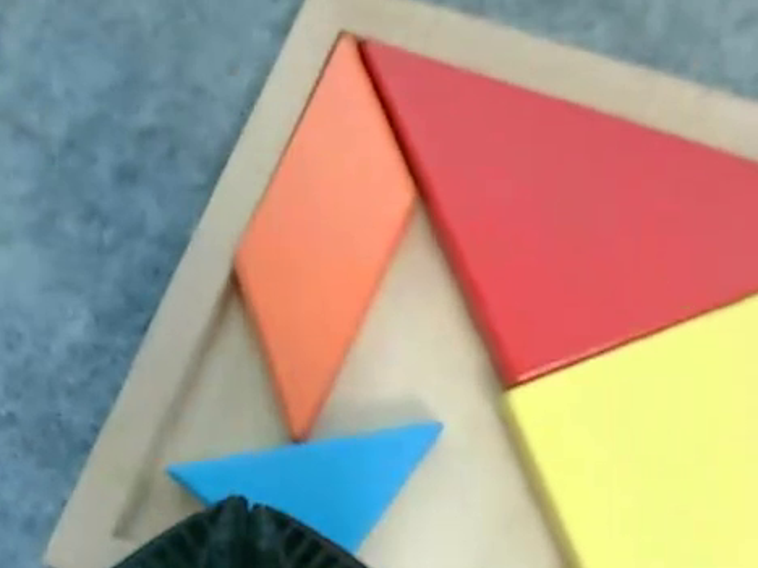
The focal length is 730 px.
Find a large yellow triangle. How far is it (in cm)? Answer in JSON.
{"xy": [666, 513], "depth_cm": 11.4}
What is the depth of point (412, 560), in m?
0.126
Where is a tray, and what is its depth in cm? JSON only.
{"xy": [198, 301], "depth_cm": 13.2}
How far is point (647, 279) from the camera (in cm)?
11.9
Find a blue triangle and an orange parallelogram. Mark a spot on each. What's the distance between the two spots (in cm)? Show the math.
Blue triangle: at (319, 471), depth ~ 12.3 cm
Orange parallelogram: at (323, 240), depth ~ 12.9 cm
Difference in the image plane ~ 4.0 cm
Depth difference = 12.9 - 12.3 = 0.6 cm
Straight-line distance = sqrt(difference in the image plane**2 + depth difference**2) = sqrt(4.0**2 + 0.6**2) = 4.0 cm
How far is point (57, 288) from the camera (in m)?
0.146
